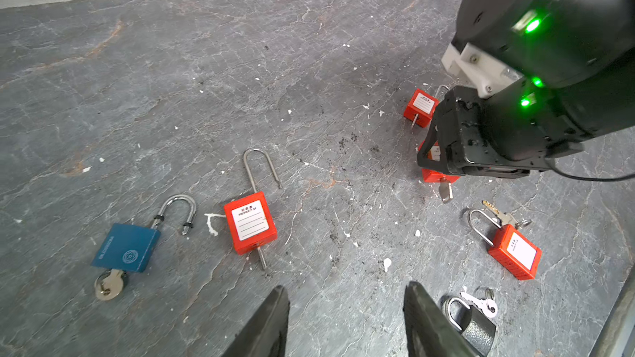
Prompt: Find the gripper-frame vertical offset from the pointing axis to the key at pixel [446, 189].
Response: down by 7.1 cm

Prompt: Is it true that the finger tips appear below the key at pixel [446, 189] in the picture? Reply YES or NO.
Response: YES

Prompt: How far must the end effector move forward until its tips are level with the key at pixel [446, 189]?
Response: about 18.7 cm

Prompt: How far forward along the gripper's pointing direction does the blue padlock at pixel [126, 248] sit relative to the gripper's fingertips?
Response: about 9.7 cm

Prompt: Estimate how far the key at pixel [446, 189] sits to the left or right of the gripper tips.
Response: right by 12.3 cm

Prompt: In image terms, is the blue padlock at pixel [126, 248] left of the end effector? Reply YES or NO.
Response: YES

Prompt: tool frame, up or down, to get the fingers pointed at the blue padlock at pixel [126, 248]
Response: down

